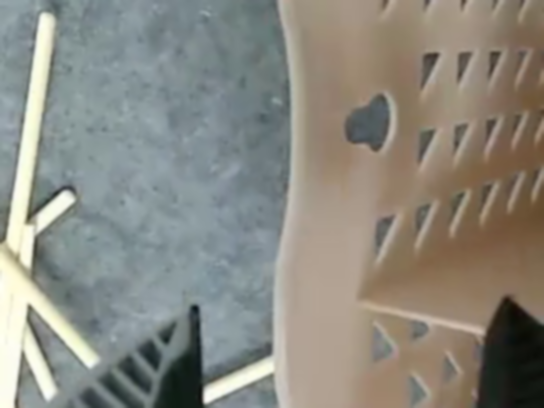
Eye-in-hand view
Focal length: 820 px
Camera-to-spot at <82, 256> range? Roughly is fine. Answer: Estimated at 0.31 m.
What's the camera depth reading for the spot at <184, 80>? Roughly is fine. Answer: The depth is 0.29 m.
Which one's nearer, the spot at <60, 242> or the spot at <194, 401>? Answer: The spot at <194, 401> is nearer the lens.
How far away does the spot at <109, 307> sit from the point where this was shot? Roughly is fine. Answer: 0.30 m from the camera.
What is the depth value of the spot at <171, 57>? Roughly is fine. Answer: It's roughly 0.29 m from the lens.
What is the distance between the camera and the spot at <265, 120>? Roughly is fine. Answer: Somewhere near 0.29 m.
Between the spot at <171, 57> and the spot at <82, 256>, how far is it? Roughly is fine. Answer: About 0.08 m.
